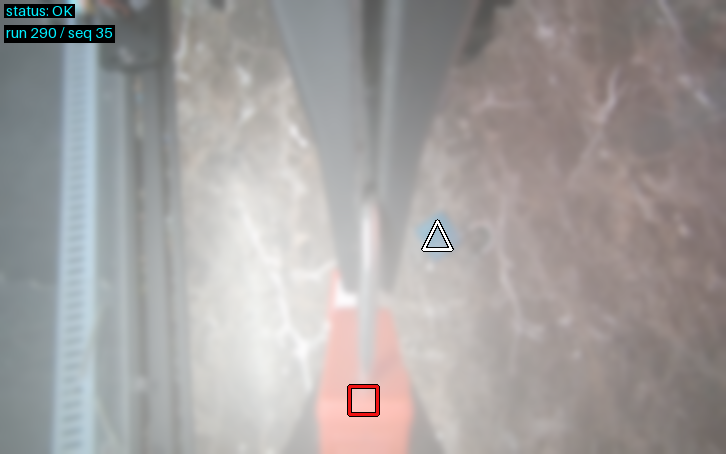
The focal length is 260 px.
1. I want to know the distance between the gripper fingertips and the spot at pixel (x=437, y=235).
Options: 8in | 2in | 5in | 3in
8in
